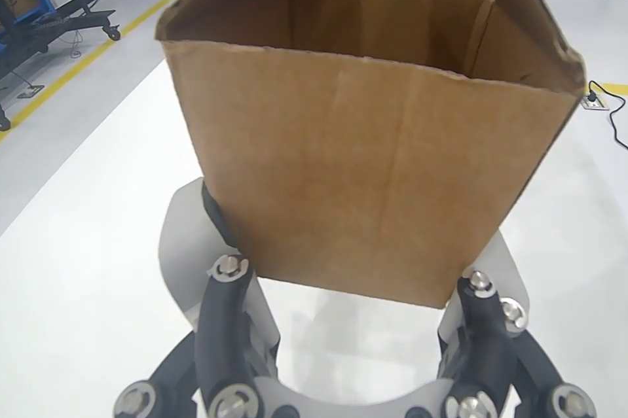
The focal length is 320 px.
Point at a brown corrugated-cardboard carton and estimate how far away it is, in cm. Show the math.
Position in the image: (377, 76)
Endpoints: (173, 78), (583, 78)
Size in pixels = 583 - 173 = 410 px
True size: about 8.0 cm
Depth = focal length * true size / size in pixels = 320 * 8.0 / 410 = 6.2 cm
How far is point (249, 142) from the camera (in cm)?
7.2
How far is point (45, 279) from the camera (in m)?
0.25
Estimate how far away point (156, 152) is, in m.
0.35
